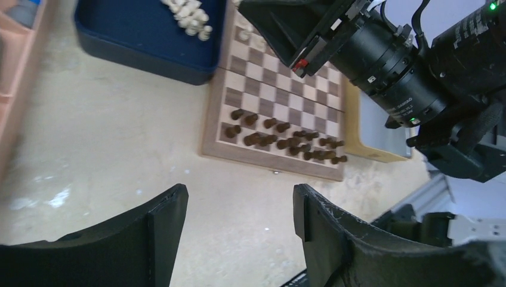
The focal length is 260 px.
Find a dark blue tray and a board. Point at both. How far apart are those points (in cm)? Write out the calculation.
Dark blue tray: pixel (130, 34), depth ≈ 37.5 cm
Board: pixel (255, 86), depth ≈ 43.8 cm
Gap in the image plane ≈ 19.4 cm
Depth gap = 43.8 - 37.5 = 6.3 cm
Total distance = sqrt(gap in the image plane^2 + depth gap^2) = sqrt(19.4^2 + 6.3^2) = 20.4 cm
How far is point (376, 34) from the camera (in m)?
0.210
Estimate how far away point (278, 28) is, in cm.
25.1
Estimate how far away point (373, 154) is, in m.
0.554
